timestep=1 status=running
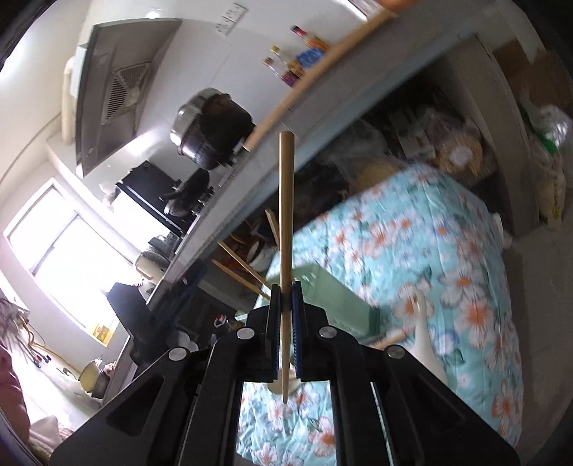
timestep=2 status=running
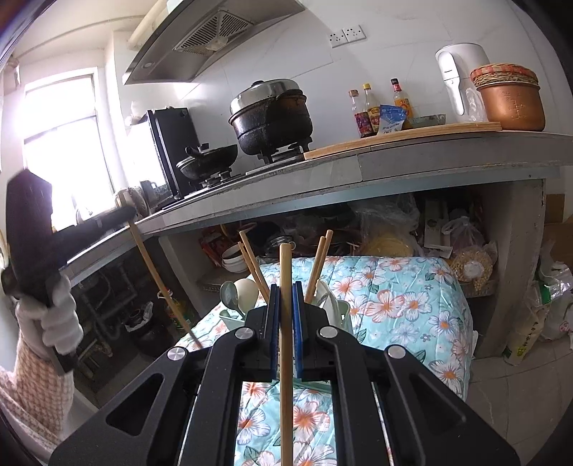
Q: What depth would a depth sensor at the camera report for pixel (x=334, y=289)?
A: 453 millimeters
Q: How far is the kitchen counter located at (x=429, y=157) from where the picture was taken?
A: 333 millimeters
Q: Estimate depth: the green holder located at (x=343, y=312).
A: 225 millimeters
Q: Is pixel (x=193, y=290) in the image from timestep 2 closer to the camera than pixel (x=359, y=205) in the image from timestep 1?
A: no
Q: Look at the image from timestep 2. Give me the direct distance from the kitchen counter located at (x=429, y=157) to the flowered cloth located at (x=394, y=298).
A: 277 millimeters
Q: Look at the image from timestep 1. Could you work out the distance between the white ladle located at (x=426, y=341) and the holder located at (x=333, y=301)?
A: 129 millimeters
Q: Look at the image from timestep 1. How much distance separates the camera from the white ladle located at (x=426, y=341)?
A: 198 millimeters
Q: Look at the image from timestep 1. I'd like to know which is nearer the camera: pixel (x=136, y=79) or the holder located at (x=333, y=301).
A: the holder located at (x=333, y=301)
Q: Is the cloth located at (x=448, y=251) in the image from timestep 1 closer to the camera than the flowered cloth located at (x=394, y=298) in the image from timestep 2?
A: yes
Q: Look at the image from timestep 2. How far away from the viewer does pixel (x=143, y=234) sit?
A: 1020 millimeters
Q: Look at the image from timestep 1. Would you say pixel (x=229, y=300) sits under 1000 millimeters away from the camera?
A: no
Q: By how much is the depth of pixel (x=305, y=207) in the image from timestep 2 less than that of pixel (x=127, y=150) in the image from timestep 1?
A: 683 millimeters
